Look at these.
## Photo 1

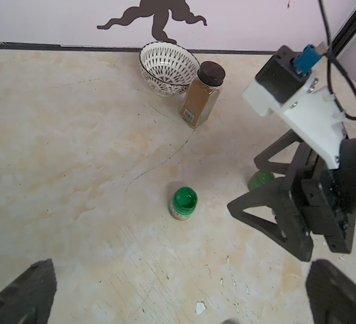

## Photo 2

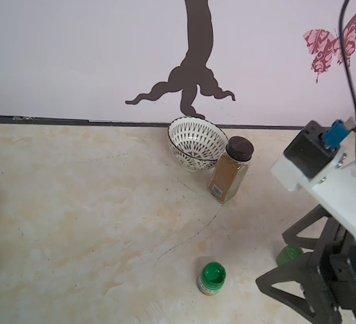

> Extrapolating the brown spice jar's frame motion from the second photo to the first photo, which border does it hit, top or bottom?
Top
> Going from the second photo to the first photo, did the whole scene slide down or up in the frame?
Up
